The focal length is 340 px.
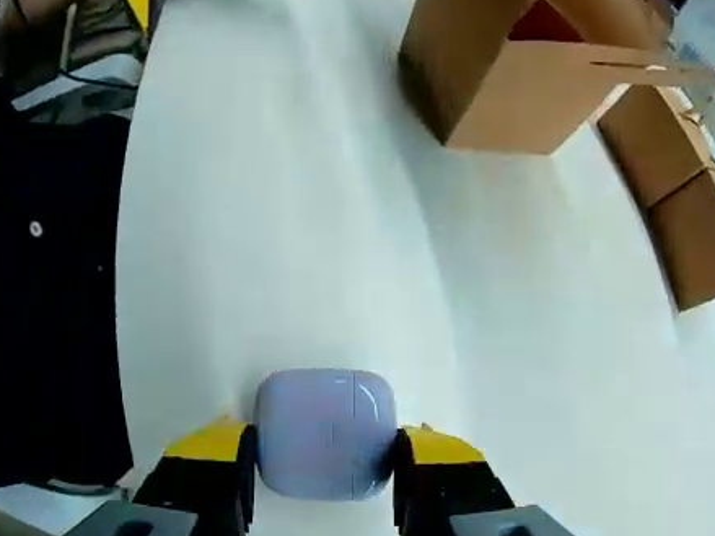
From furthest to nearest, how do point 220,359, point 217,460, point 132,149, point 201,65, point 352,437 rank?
1. point 201,65
2. point 132,149
3. point 220,359
4. point 352,437
5. point 217,460

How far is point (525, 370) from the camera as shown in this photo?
0.503ft

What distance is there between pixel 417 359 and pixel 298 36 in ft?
0.740

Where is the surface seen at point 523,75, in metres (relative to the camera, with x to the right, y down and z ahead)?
(0.085, -0.094, 0.137)

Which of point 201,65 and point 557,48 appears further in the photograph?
point 201,65

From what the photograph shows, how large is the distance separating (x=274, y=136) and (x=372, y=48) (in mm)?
115

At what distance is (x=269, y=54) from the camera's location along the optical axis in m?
0.194

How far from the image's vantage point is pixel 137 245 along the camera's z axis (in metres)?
0.136

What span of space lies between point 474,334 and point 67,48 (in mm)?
865

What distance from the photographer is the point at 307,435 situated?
9.8 cm

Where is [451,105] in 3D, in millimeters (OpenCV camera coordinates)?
(55, -91, 173)

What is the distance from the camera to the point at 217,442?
0.086 meters

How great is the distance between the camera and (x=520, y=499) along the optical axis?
0.428 ft

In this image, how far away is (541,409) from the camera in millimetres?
148

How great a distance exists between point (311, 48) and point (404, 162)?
11.3 cm

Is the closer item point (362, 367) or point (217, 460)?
point (217, 460)

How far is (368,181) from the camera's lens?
0.560 ft

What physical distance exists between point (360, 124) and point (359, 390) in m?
0.143

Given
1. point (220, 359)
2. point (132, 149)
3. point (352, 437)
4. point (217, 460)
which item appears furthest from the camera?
point (132, 149)

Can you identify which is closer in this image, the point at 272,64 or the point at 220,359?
the point at 220,359

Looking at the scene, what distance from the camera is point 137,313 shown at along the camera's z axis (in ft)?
0.415

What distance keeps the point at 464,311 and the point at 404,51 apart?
179 millimetres

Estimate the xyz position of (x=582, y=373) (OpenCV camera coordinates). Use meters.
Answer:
(0.130, 0.060, 0.160)
